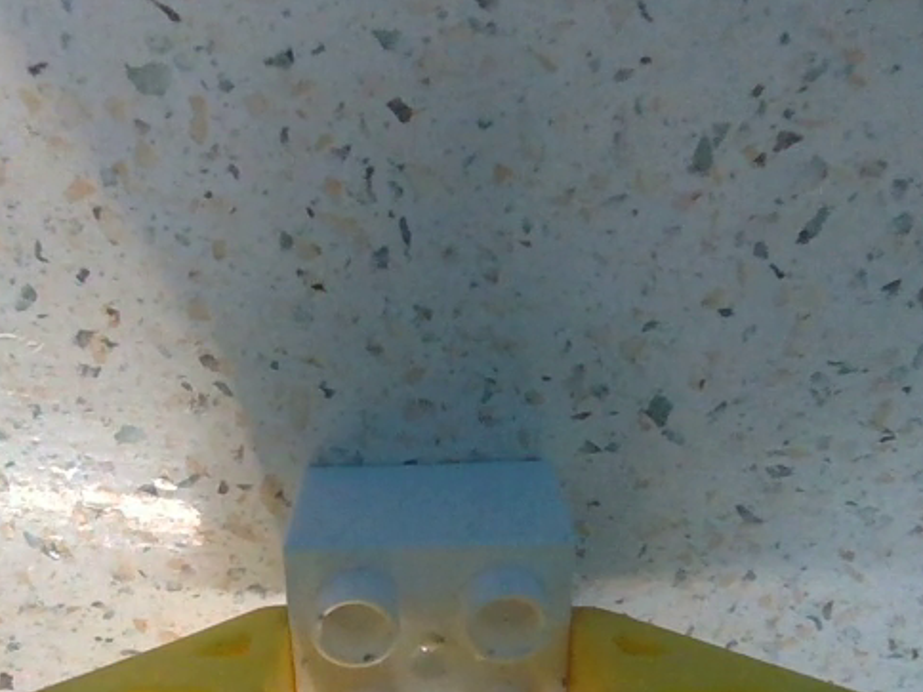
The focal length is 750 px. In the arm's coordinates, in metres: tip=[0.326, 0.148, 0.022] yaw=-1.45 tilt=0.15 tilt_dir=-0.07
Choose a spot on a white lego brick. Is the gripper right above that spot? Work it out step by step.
White lego brick: pixel (431, 544)
Spot straight below the gripper: (431, 647)
Gap right in the image ~ 0.000 m
Gap up in the image ~ 0.018 m
Image right, in the arm's axes = (cos(yaw), sin(yaw)) = (cos(-1.45), sin(-1.45)) = (0.121, -0.993)
Image up, in the arm's axes = (-sin(yaw), cos(yaw)) = (0.993, 0.121)
Move = gap right * image right + gap up * image up = 0.000 * (0.121, -0.993) + 0.018 * (0.993, 0.121) = (0.018, 0.002) m
Goal = tip + move = (0.326, 0.148) + (0.018, 0.002) = (0.344, 0.150) m
Length of the move = sqrt(0.018**2 + 0.002**2) = 0.018 m
Lined up (within 0.02 m)? 0.018 < 0.02, so yes
